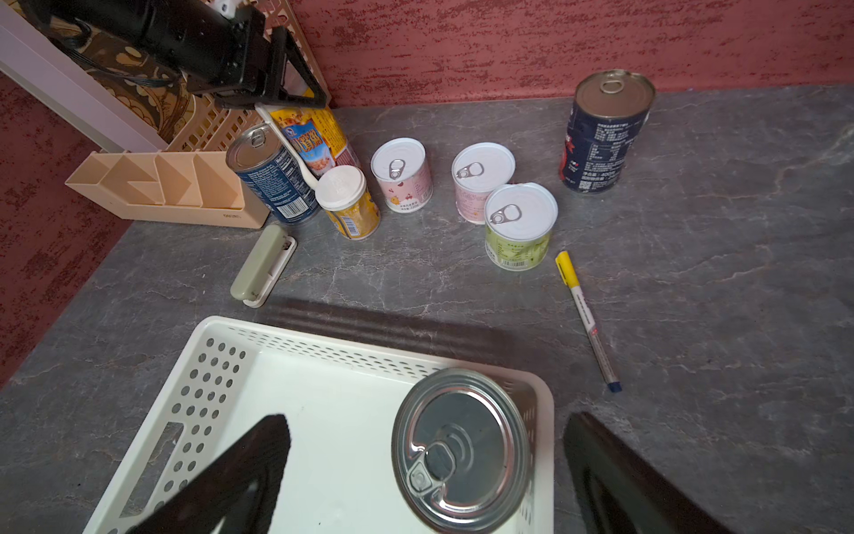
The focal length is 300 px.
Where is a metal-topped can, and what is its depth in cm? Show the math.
Position in the image: (461, 453)
Endpoints: (391, 450), (530, 450)
Apparent span = 530 - 391 = 139 px
True span ≈ 8.6 cm
Distance = focal length × true span / apparent span = 300 × 8.6 / 139 = 18.6 cm
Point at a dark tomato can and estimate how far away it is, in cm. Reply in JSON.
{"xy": [601, 134], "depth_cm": 31.6}
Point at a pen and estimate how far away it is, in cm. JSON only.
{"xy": [587, 319], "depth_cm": 30.4}
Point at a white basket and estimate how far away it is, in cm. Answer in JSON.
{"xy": [198, 369], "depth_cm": 30.1}
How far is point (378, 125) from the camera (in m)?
0.55
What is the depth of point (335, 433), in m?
0.31
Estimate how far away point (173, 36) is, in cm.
23.3
